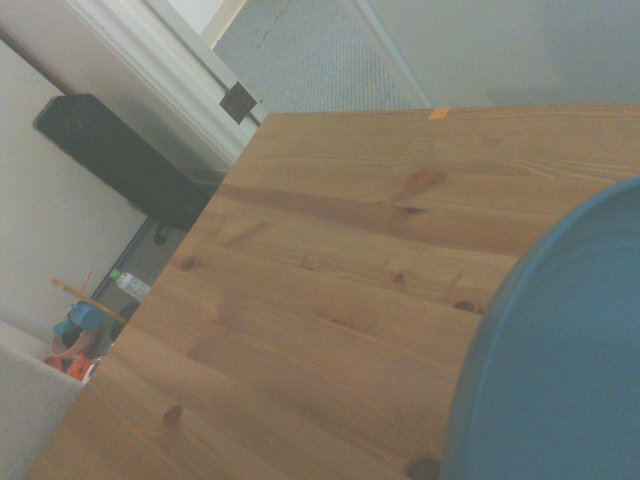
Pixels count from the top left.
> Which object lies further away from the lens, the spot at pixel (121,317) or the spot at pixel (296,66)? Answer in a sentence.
The spot at pixel (296,66) is the farther one.
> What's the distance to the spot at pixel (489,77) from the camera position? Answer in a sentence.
It's 1.06 m away.
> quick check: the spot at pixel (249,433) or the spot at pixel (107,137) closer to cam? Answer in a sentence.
The closer one is the spot at pixel (249,433).
